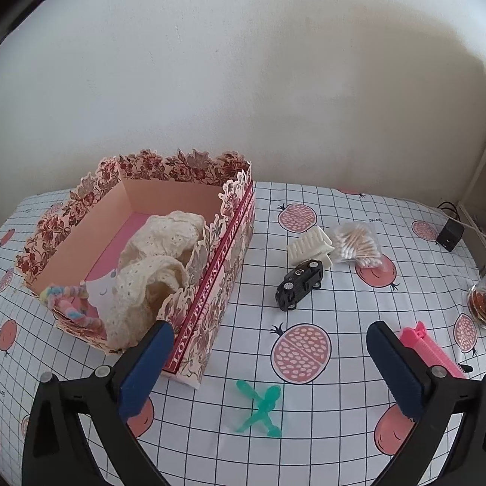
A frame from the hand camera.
Prompt: Taking the black toy car as the fixed target, in which direction, right or left, must the floral box located at <218, 258> travel within the frame?
Response: Right

Prompt: Is the width of the black toy car shorter than 2 centimetres? Yes or no?
Response: No

Prompt: For the black toy car, the stationary target, which direction must the pink hair roller be moved horizontally in the image?
Response: Left

Prompt: In image coordinates, is the pink hair roller located right or left of the green plastic clips?
Response: Right

